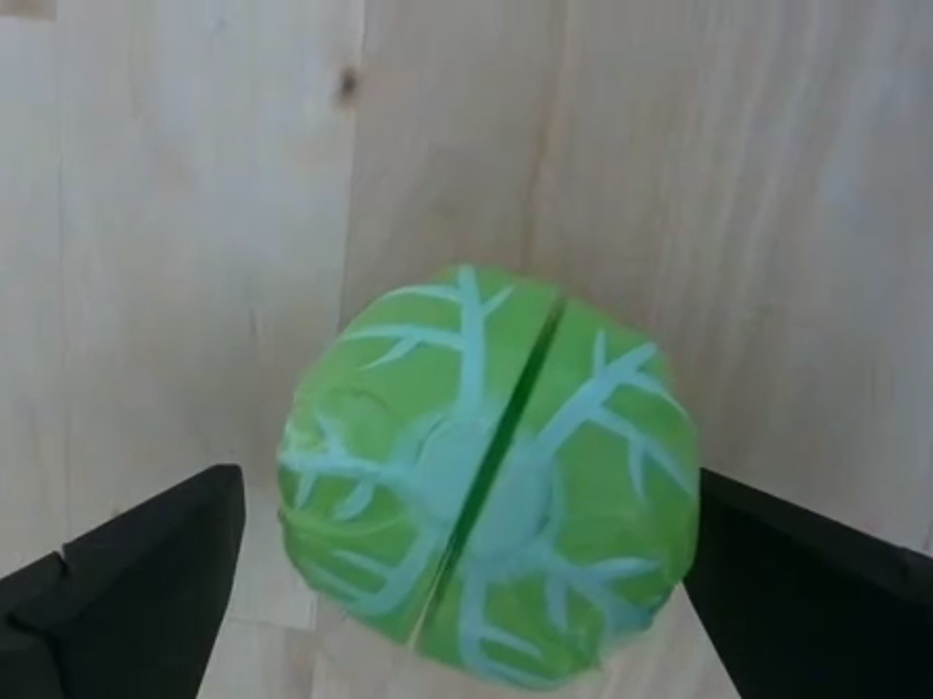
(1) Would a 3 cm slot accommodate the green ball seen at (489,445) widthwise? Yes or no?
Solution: No.
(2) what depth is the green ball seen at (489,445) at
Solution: 6.5 cm.
